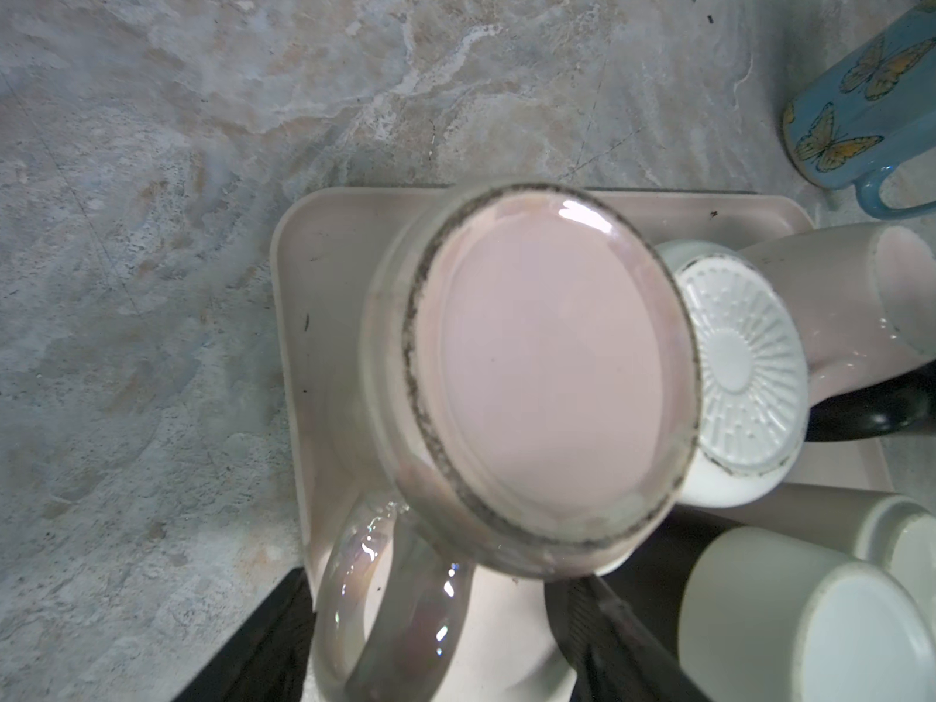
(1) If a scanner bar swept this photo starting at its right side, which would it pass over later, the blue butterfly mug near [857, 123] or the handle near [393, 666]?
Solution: the handle
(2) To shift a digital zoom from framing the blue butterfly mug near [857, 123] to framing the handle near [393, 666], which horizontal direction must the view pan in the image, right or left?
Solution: left
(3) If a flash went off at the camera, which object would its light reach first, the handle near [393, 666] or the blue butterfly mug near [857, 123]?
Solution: the handle
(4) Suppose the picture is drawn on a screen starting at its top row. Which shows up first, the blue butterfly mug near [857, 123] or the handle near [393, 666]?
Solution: the blue butterfly mug
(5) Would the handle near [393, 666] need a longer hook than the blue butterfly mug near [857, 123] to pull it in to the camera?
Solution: no
